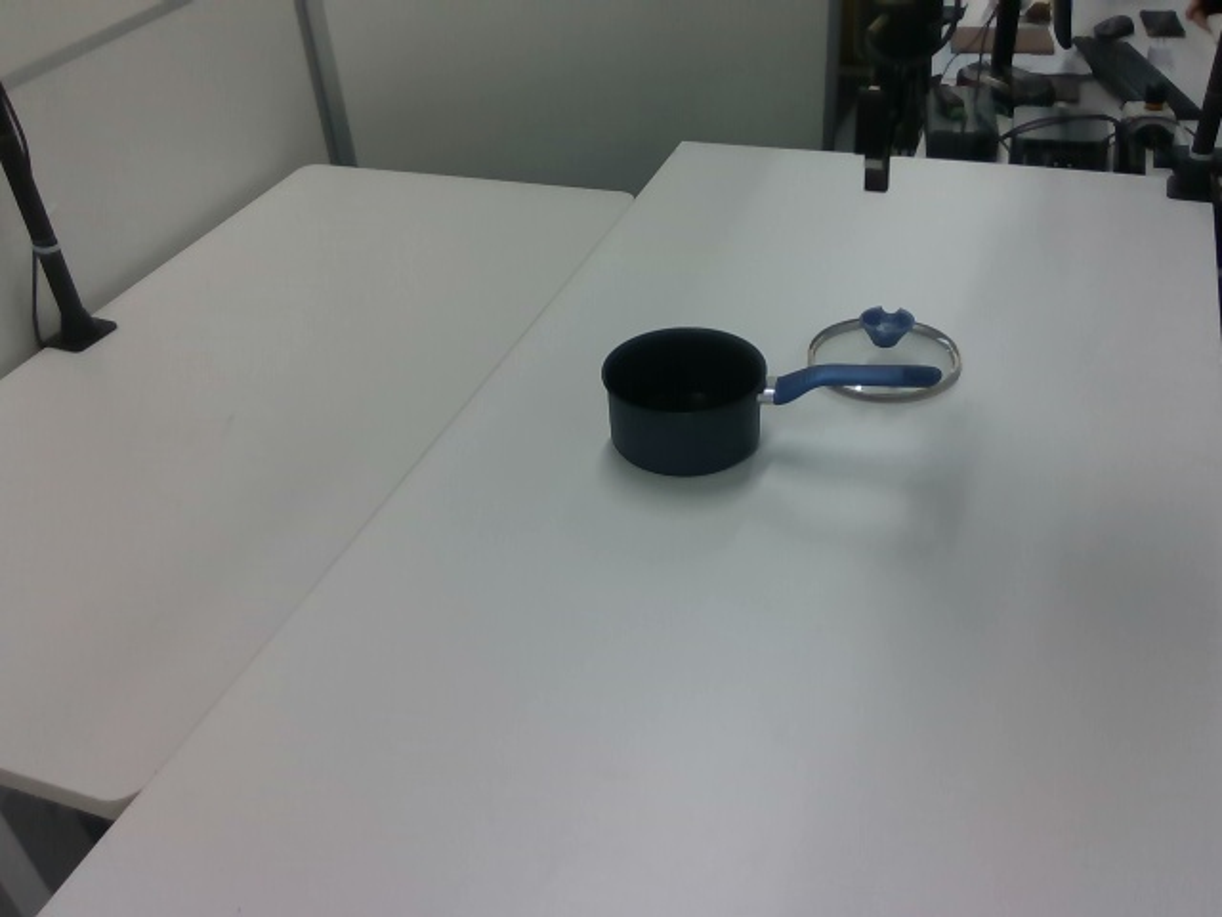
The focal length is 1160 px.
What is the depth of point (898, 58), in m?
0.994
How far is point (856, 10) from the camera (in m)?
0.999
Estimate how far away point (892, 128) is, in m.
1.026
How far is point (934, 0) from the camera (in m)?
0.985
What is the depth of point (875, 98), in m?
0.991
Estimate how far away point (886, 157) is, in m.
1.034
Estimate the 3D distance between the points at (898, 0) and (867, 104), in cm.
8.4
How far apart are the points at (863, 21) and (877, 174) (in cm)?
13.1
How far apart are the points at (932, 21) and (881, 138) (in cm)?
10.2
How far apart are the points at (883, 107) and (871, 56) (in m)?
0.050
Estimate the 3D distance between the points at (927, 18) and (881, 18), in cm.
3.8
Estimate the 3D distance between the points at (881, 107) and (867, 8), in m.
0.084
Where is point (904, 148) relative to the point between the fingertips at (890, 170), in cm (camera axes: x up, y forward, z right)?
2.9, 2.7, 1.9
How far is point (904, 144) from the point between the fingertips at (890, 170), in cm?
4.5
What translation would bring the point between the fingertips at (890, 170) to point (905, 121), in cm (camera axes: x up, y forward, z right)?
5.0, 1.0, 1.7
